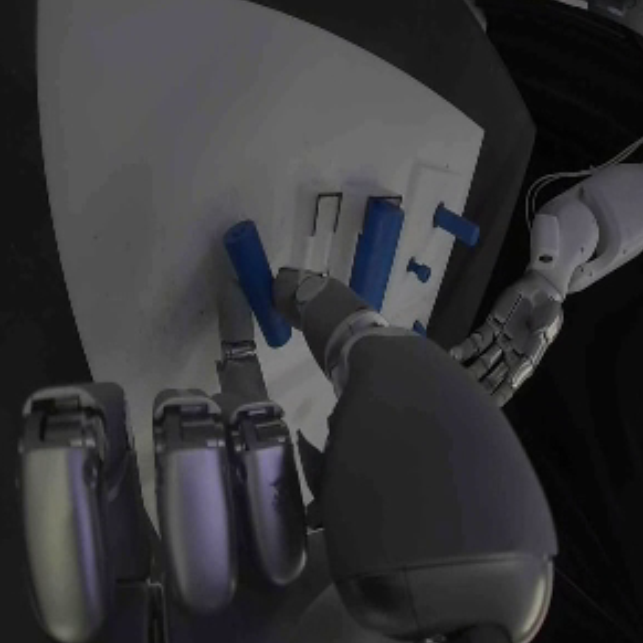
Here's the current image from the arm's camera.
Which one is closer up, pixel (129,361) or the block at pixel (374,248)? Pixel (129,361).
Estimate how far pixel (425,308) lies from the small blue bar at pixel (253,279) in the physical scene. 0.285 meters.
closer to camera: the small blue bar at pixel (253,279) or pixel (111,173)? Pixel (111,173).
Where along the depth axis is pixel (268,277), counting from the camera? 0.138 meters.
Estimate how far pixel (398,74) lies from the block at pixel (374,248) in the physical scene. 0.102 meters.
